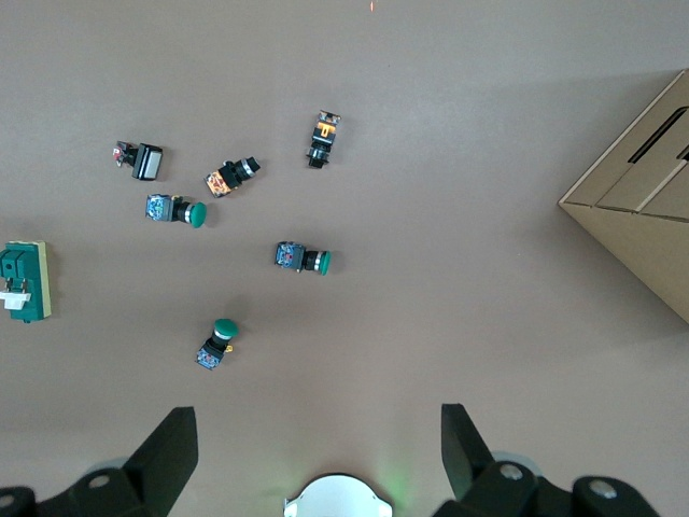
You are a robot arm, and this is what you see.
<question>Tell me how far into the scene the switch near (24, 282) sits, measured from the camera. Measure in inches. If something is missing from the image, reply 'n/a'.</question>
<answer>The camera is 24.5 inches from the switch near (24, 282).</answer>
